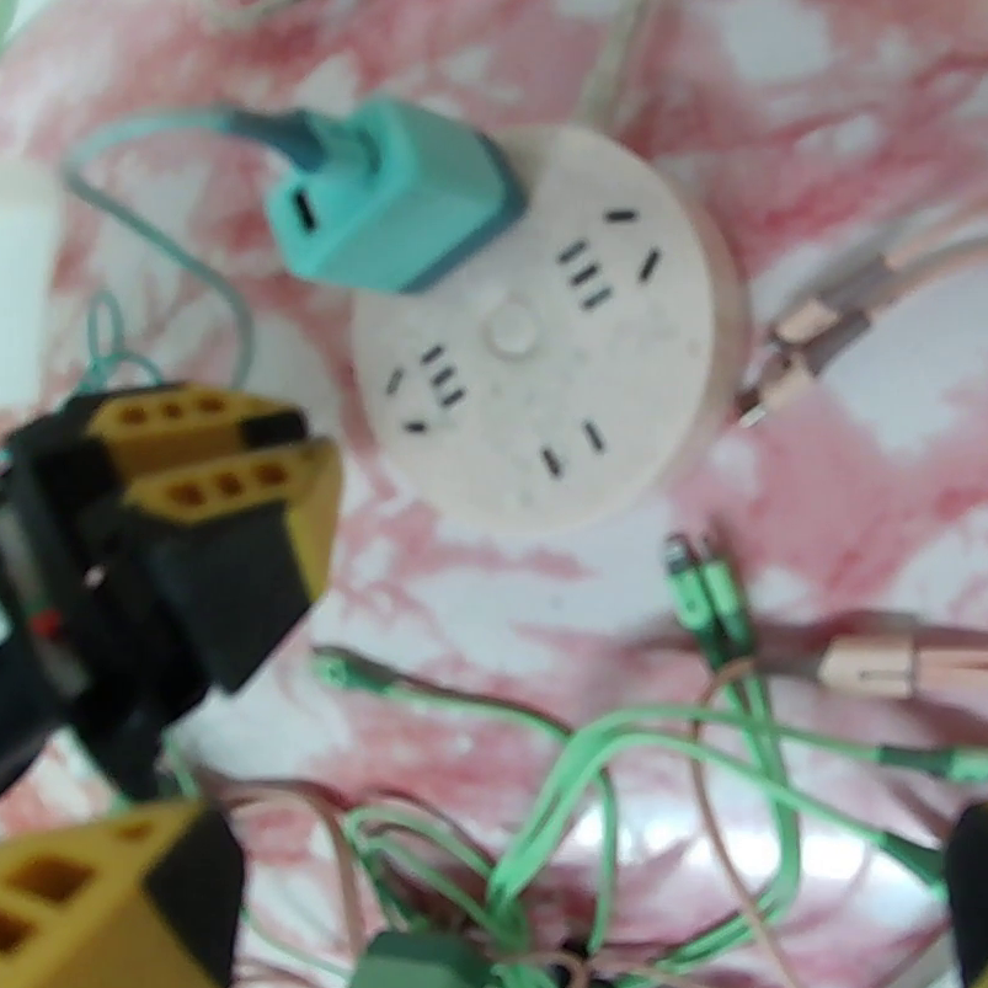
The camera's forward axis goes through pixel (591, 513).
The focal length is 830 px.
Question: What translation vector, in cm, points from the camera to the teal plug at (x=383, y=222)? Axes: x right, y down, z forward.
Answer: [-4.3, -5.1, 15.8]

Question: Assuming the axes x right, y down, z forward, what is the location of the white adapter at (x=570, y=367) in cm relative to the camera?
Answer: [-0.5, -2.4, 18.8]

